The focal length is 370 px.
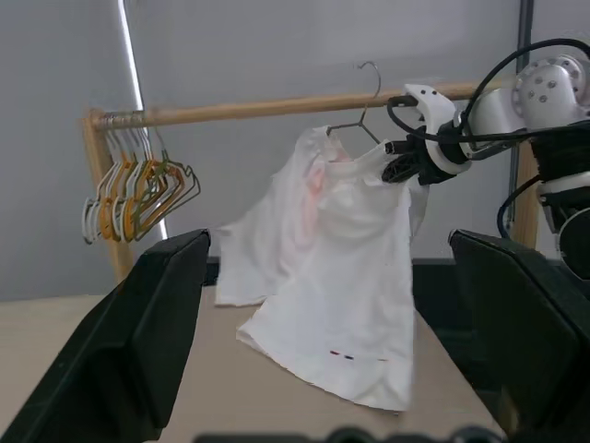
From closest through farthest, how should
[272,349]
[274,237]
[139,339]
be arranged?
1. [139,339]
2. [272,349]
3. [274,237]

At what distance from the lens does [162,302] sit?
0.224 feet

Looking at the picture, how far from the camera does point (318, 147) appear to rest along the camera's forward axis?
2.004ft

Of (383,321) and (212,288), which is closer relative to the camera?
(383,321)

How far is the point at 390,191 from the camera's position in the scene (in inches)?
18.98

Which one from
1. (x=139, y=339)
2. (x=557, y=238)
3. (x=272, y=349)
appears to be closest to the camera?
(x=139, y=339)

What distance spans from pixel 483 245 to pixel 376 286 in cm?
40.2

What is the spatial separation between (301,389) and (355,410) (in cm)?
6.2

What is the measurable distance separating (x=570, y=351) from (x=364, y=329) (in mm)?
404

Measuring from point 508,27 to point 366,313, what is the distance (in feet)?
2.719

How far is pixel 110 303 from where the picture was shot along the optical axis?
0.065 metres

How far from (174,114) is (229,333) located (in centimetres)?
38.8

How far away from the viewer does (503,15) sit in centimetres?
86.1

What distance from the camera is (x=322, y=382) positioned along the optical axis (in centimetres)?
38.5

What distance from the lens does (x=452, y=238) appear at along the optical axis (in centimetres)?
10.4

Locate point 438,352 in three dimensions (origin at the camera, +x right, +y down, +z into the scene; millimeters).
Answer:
(163, 149, 413)

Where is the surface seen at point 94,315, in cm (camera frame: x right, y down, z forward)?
(-3.6, 1.6, 6.4)

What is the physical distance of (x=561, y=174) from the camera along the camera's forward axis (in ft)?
1.032

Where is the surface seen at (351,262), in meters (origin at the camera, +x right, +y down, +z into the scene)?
(0.081, 0.058, 0.530)

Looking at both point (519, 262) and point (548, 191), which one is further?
point (548, 191)

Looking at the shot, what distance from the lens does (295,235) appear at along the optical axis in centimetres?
60.9

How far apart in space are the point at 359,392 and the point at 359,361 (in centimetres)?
4.5

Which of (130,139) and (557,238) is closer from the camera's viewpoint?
(557,238)
